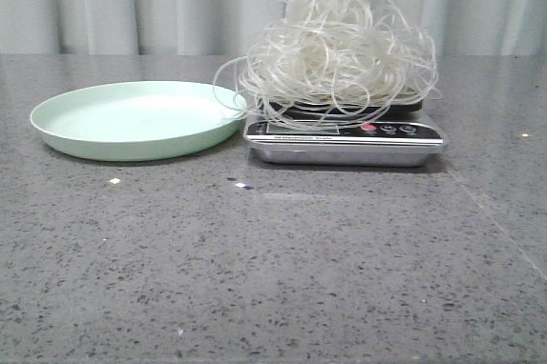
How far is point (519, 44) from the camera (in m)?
0.754
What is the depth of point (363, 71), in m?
0.358
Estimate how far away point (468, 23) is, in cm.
81.1
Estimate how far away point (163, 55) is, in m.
0.811
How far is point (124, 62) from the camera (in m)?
0.770
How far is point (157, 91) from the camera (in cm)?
49.8
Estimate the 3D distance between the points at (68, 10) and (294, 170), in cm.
63.8
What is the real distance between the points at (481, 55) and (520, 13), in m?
0.098
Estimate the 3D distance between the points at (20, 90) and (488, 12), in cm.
80.5
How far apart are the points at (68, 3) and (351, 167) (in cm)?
66.5
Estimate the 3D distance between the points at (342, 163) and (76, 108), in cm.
27.1
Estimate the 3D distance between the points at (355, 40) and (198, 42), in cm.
45.3
